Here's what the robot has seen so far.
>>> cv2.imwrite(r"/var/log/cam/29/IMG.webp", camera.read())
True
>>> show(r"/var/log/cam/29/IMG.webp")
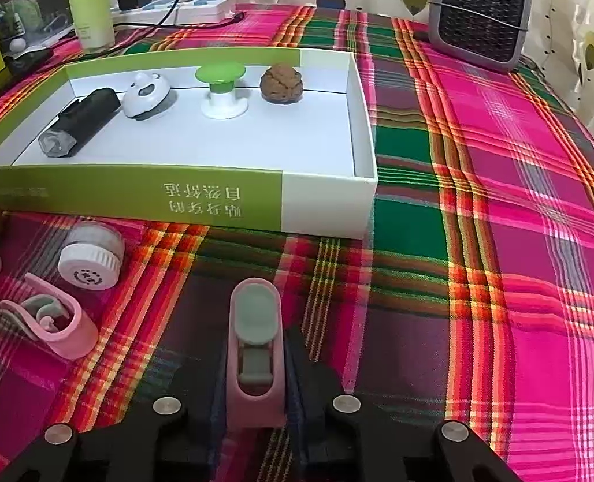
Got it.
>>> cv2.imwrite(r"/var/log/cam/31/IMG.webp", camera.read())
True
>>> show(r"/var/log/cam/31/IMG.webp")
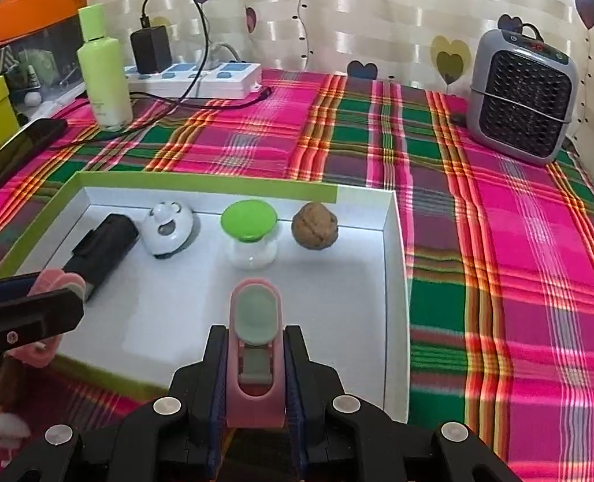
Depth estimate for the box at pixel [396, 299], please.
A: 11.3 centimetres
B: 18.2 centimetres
B
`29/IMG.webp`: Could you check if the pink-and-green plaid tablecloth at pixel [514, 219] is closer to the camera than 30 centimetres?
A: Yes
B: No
A
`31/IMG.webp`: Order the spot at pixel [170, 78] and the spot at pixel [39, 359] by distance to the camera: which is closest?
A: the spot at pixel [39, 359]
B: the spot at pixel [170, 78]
A
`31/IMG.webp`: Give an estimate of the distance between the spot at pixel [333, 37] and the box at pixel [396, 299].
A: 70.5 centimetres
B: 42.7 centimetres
B
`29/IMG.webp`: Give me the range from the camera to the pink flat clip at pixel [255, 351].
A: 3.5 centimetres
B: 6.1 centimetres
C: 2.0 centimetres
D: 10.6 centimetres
D
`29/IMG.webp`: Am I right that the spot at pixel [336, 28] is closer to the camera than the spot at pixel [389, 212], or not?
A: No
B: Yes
A
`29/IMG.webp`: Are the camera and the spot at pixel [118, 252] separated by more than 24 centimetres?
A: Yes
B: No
B
